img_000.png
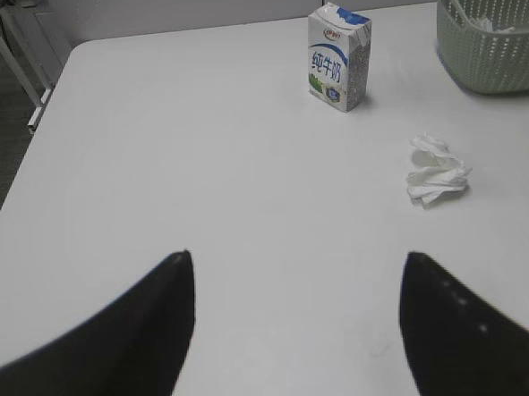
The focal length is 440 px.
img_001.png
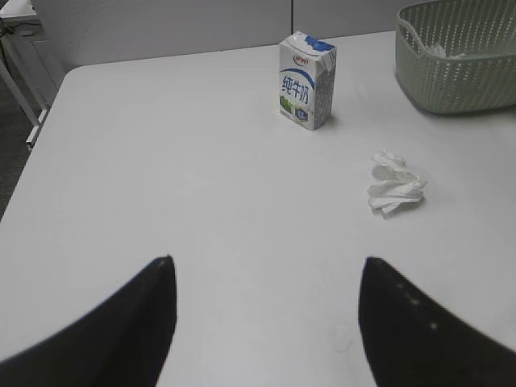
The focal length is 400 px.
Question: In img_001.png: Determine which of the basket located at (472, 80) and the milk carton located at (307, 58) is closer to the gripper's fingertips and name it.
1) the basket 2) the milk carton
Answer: 2) the milk carton

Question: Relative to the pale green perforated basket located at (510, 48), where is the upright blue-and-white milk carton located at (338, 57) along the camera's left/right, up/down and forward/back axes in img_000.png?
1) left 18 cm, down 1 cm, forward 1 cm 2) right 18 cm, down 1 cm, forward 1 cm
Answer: 1) left 18 cm, down 1 cm, forward 1 cm

